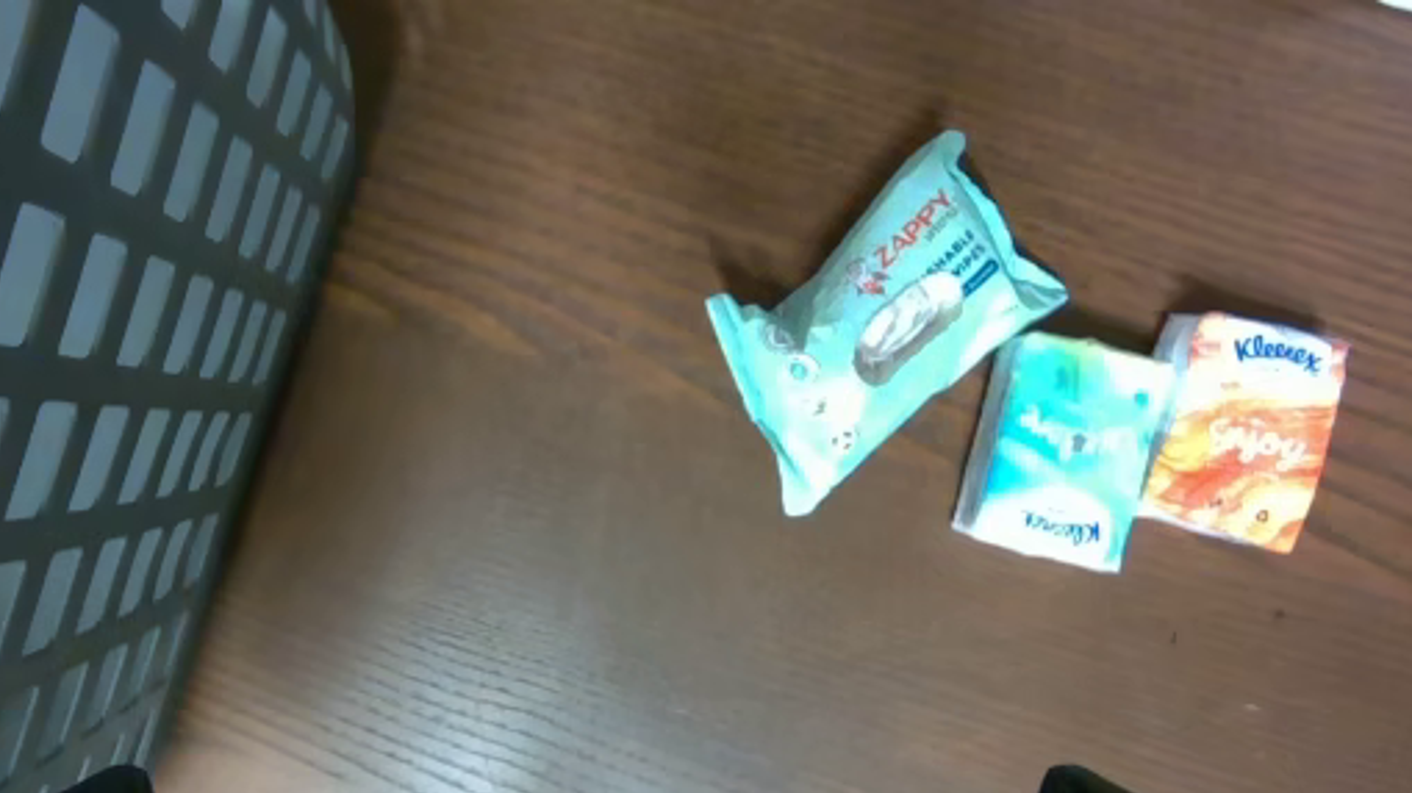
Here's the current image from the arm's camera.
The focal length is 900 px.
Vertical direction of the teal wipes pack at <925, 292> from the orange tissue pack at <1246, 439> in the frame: up
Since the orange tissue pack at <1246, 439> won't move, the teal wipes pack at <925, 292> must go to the right in the image to meet it.
